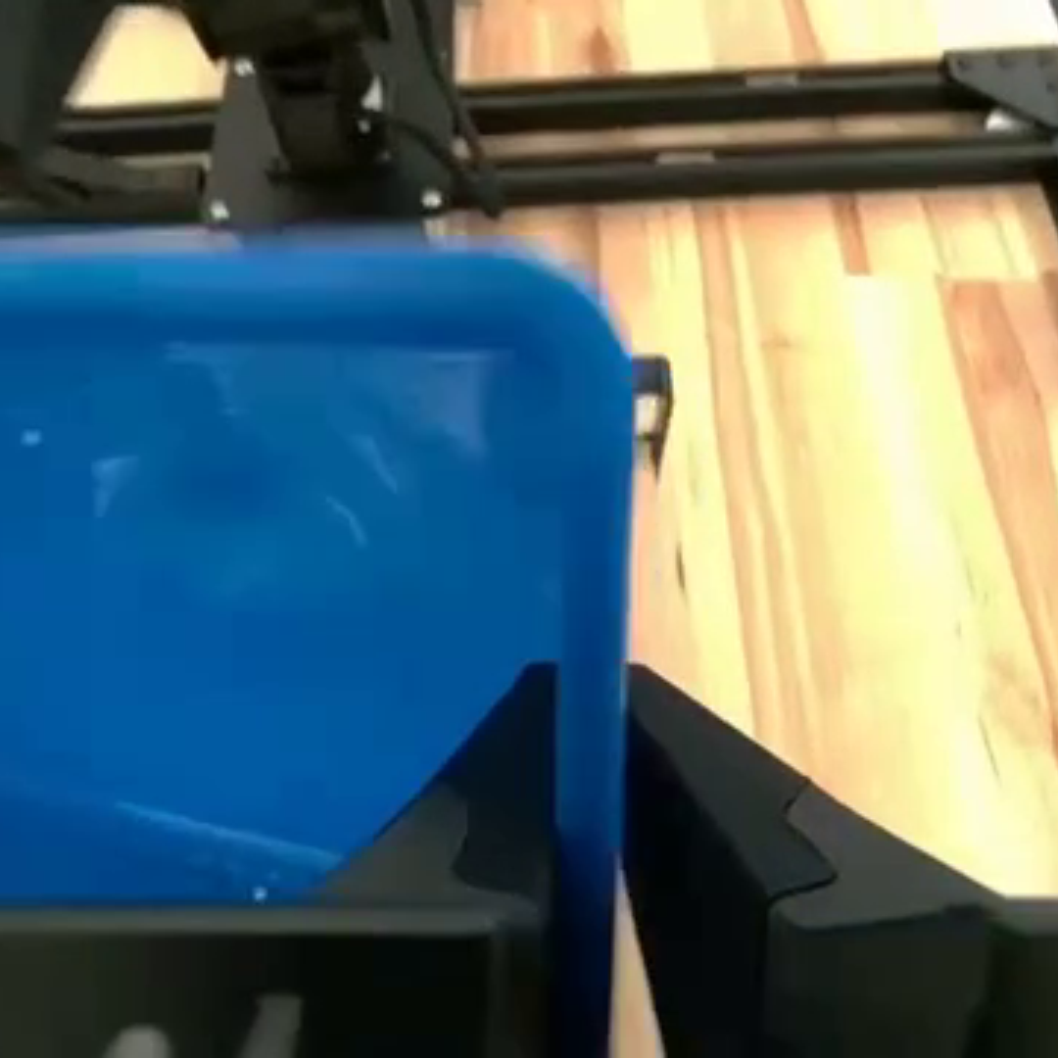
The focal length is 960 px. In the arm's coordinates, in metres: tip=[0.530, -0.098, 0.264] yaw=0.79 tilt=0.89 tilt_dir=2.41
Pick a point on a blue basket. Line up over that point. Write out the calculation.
Blue basket: at (98, 527)
Where the gripper would land: (598, 697)
Offset right in the picture: about -0.094 m
Offset up in the picture: about 0.056 m
Picture right, in the arm's axes = (cos(yaw), sin(yaw)) = (cos(0.79), sin(0.79)) = (0.704, 0.710)
Picture up, in the arm's axes = (-sin(yaw), cos(yaw)) = (-0.710, 0.704)
Move = offset right * picture right + offset up * picture up = -0.094 * (0.704, 0.710) + 0.056 * (-0.710, 0.704) = (-0.106, -0.027) m
Goal = tip + move = (0.530, -0.098) + (-0.106, -0.027) = (0.424, -0.125) m
Distance to move = sqrt((-0.106)^2 + (-0.027)^2) = 0.109 m
Lined up before moving (within 0.02 m)? 0.109 >= 0.02, so no
